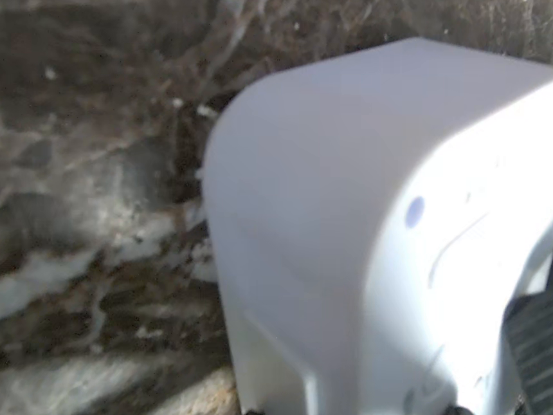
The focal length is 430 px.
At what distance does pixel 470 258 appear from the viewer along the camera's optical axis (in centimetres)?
7.6

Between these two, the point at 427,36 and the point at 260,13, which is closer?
the point at 260,13

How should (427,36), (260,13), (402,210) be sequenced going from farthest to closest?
(427,36) > (260,13) > (402,210)

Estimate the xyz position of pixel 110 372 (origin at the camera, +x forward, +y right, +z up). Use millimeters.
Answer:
(93, -31, -30)

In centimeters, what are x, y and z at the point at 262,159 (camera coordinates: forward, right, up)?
(7.6, -0.2, 0.8)

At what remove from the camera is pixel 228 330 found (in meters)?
0.104

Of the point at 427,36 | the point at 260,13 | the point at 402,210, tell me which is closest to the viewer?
the point at 402,210

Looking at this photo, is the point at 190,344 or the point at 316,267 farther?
the point at 190,344

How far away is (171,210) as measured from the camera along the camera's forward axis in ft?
0.290

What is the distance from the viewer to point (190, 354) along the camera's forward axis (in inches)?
4.12

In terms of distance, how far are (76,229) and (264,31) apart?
0.048 meters

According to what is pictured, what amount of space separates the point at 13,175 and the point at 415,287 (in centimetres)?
6.3

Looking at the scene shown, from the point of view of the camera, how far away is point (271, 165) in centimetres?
7.4

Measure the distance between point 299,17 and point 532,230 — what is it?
0.070m

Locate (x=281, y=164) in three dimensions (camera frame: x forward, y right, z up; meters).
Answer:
(0.073, 0.001, 0.007)

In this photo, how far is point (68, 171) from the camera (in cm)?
7.5

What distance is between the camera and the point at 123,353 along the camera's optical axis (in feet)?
0.308

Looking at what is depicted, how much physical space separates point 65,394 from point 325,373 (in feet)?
0.163

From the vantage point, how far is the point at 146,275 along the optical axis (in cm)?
9.1

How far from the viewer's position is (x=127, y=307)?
0.091 m

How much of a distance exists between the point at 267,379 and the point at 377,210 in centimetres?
4.9
